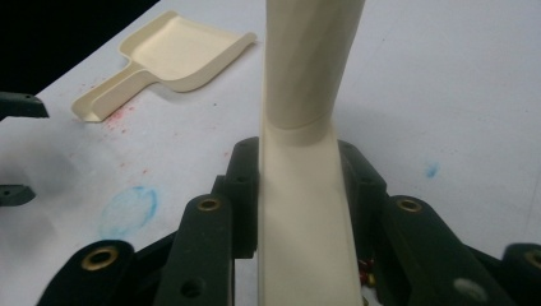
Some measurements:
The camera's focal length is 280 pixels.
Input: Give me the range from the camera to the brush handle. I need it in centimetres. Roughly is fine. Reply in plain English.
Output: The estimated depth of the brush handle from the camera is 10 cm.
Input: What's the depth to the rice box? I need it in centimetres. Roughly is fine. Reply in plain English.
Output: This photo doesn't show any rice box.
Input: What is the depth value of the dustpan seen at column 172, row 54? I need it in centimetres. Roughly is fine. Reply in plain English.
Output: The range from the camera to the dustpan seen at column 172, row 54 is 34 cm.
Input: Distance of the spot at pixel column 45, row 278 from the lens? I need it in centimetres. Roughly is fine. Reply in plain English.
Output: The scene depth at the spot at pixel column 45, row 278 is 19 cm.
Input: For the spot at pixel column 214, row 42 and the spot at pixel column 51, row 255, whose distance to the camera is larger? Reply in plain English.
Output: Comparing the spot at pixel column 51, row 255 and the spot at pixel column 214, row 42, the more distant object is the spot at pixel column 214, row 42.
